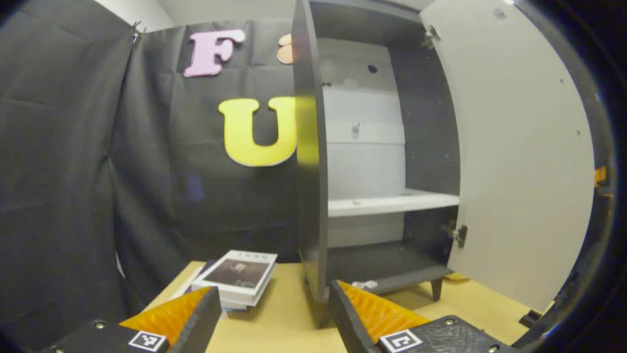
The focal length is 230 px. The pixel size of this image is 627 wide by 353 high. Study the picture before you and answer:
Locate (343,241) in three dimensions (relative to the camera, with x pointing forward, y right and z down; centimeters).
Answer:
(67.8, 9.9, 22.9)

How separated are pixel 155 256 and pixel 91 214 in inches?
13.07

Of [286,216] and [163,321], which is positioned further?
[286,216]

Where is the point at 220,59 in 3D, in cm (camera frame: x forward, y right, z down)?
(87.3, -41.3, -63.9)

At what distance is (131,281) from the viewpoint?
25.20 inches

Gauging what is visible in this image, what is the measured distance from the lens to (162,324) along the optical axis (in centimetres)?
7.1

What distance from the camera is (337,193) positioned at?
2.326 ft

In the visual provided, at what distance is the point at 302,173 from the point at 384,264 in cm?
35.7

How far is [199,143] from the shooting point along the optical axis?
79.4 centimetres

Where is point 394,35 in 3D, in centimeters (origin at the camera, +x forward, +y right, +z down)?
(61.7, 31.5, -55.9)

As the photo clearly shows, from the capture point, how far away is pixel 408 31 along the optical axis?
559 millimetres

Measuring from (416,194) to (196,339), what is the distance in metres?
0.637

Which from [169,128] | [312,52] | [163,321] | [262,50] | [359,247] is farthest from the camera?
[262,50]

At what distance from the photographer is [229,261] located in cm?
60.1

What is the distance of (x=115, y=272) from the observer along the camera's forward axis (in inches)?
21.25

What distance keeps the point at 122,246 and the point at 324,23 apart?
1.225 metres

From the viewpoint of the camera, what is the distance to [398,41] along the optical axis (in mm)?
661

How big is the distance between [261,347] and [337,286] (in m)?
0.414

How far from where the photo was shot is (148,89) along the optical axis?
75.0 centimetres

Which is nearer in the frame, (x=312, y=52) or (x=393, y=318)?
(x=393, y=318)

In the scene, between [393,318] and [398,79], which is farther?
[398,79]

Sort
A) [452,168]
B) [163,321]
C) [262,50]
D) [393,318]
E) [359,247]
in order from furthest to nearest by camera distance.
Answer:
[262,50]
[359,247]
[452,168]
[393,318]
[163,321]

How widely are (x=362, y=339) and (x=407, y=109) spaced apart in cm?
78.3
